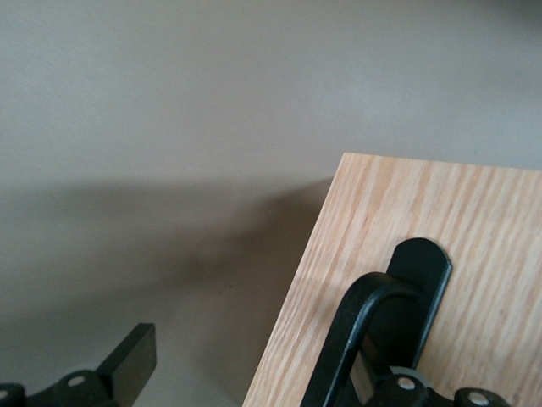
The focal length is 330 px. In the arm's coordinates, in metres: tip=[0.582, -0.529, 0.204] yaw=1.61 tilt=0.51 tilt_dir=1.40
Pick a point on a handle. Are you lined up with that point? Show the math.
Handle: at (359, 331)
Where the gripper would land: (166, 215)
Error right in the picture ≈ 0.027 m
Error up in the picture ≈ 0.010 m (measured in the arm's xy plane; from this camera angle, the point appears below the landing spot)
Picture right, in the arm's axes = (cos(yaw), sin(yaw)) = (cos(1.61), sin(1.61)) = (-0.039, 0.999)
Picture up, in the arm's axes = (-sin(yaw), cos(yaw)) = (-0.999, -0.039)
Move = error right · picture right + error up · picture up = 0.027 · (-0.039, 0.999) + 0.010 · (-0.999, -0.039) = (-0.011, 0.027) m
Target = tip + move = (0.582, -0.529) + (-0.011, 0.027) = (0.571, -0.502) m
Length of the move = √((-0.011)² + 0.027²) = 0.029 m
Lined up (within 0.02 m)? 0.029 ≥ 0.02, so no
